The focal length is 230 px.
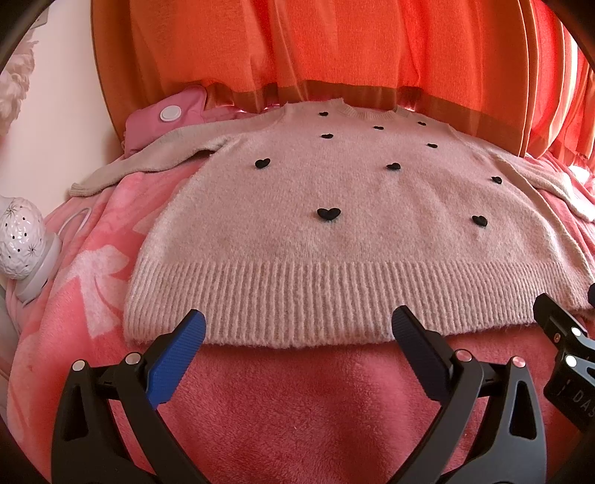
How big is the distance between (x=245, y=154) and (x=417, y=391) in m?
0.326

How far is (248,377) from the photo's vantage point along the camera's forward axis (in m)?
0.115

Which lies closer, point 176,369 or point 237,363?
point 176,369

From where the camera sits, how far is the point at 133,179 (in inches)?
12.29

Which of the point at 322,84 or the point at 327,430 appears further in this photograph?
the point at 322,84

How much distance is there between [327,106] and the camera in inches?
18.10

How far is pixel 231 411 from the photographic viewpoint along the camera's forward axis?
0.326 feet

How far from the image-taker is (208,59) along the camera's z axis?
14.22 inches

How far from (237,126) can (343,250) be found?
16.13 inches

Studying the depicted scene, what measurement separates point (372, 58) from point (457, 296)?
505 millimetres

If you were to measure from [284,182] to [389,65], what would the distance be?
419 millimetres

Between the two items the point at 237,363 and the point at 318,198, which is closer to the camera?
the point at 237,363

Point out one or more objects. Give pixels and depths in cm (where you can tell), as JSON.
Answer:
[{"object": "pink pouch", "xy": [164, 112], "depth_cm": 40.3}, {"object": "white perforated lamp", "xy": [21, 242]}, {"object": "pink blanket", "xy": [298, 402], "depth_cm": 10.4}, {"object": "small beige knit sweater", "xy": [335, 231], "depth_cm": 18.1}]

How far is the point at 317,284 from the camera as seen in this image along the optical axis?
0.147 meters

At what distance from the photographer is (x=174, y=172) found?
0.325 meters

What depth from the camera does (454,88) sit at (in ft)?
1.079

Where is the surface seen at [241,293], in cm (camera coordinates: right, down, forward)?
(-3.6, 3.3, 14.6)

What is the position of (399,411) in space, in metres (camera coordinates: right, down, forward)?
(0.057, 0.094, 0.093)
